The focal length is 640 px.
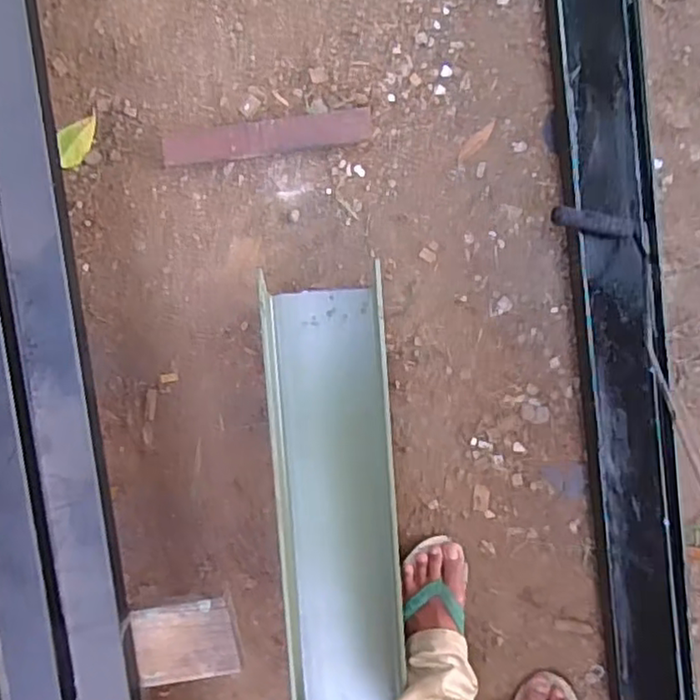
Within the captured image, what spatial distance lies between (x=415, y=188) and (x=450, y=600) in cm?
56.3

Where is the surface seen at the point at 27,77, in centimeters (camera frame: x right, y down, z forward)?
(-32.5, -27.4, 64.1)

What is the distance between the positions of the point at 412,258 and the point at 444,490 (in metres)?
0.332

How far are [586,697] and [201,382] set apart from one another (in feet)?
2.374

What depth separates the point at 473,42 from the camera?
0.859 m

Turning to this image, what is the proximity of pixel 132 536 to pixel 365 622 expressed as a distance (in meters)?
0.356

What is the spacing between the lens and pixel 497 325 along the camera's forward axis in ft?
2.914

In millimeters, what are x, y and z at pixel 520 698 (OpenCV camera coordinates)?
(248, 508, 946)

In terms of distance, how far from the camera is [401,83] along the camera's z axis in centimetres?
85.9

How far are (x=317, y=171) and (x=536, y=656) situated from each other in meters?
0.766

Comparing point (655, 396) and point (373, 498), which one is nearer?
point (655, 396)

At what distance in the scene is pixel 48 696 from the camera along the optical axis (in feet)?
2.310

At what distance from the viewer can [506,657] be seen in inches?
37.30

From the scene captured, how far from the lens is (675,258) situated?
86.2 cm

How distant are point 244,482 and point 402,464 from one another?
9.07 inches

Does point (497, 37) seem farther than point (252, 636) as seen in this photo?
No

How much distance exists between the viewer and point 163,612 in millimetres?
712

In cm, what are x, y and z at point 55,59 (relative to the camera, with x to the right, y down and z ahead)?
(-40.9, -40.3, 88.4)

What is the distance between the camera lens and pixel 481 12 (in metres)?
0.854

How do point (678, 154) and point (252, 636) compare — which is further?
point (252, 636)

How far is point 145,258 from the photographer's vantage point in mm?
898
